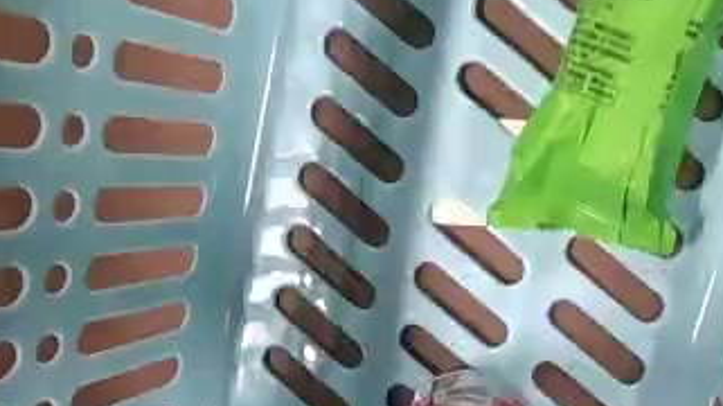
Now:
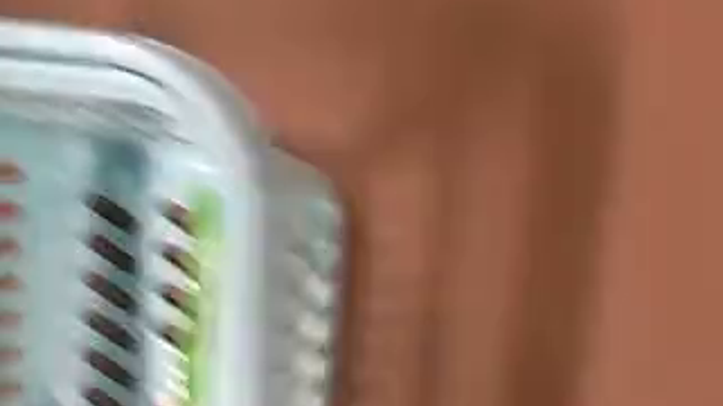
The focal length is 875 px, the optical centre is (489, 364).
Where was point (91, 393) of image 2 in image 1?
[320, 180]
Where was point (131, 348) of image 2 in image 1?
[409, 108]
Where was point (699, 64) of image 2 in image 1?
out of view
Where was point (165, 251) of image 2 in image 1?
out of view
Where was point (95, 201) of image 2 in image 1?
out of view
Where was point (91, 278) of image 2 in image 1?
out of view
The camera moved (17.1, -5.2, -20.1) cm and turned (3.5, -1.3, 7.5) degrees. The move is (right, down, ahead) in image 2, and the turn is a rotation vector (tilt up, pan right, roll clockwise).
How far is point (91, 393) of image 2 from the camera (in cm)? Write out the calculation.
Match in image 1: (320, 180)
Lens distortion: small
With the camera's turn undone = (320, 180) rotated by (-3.5, 1.3, -7.5) degrees = (323, 258)
Shift in x = 323 − 91 = 232 px
Pixels from centre = 323 − 489 = -166 px
Depth = (focal length × move right − pixels from centre × move ahead) / shift = (875 × 17.1 − (-166) × (-20.1)) / 232 = (14962.5 − 3336.6) / 232 = 11625.9 / 232 = 50.1 cm
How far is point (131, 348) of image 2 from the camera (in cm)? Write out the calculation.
Match in image 1: (409, 108)
Lens distortion: small
With the camera's turn undone = (409, 108) rotated by (-3.5, 1.3, -7.5) degrees = (401, 176)
Shift in x = 401 − 131 = 270 px
Pixels from centre = 401 − 489 = -88 px
Depth = (focal length × move right − pixels from centre × move ahead) / shift = (875 × 17.1 − (-88) × (-20.1)) / 270 = (14962.5 − 1768.8) / 270 = 13193.7 / 270 = 48.9 cm
